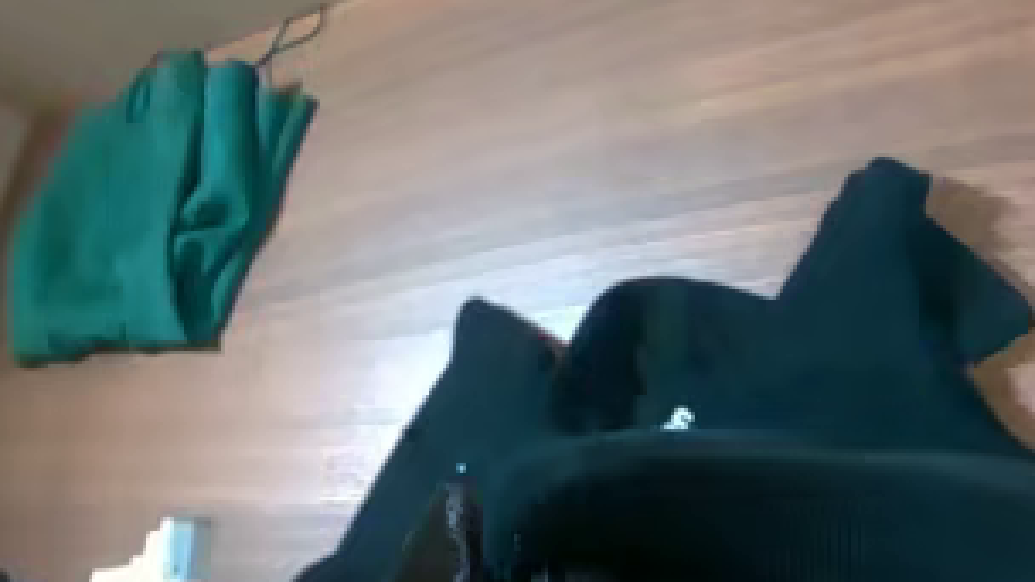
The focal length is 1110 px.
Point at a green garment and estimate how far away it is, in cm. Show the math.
Position in the image: (154, 202)
Opposite edges: (83, 357), (217, 66)
Size in the image = √((217 − 83)² + (357 − 66)²) = 320 px
True size ≈ 23.6 cm
Depth = focal length × true size / size in the image = 1110 × 23.6 / 320 = 81.9 cm
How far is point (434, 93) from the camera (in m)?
0.731
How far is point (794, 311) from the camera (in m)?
0.491
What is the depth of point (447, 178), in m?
0.683
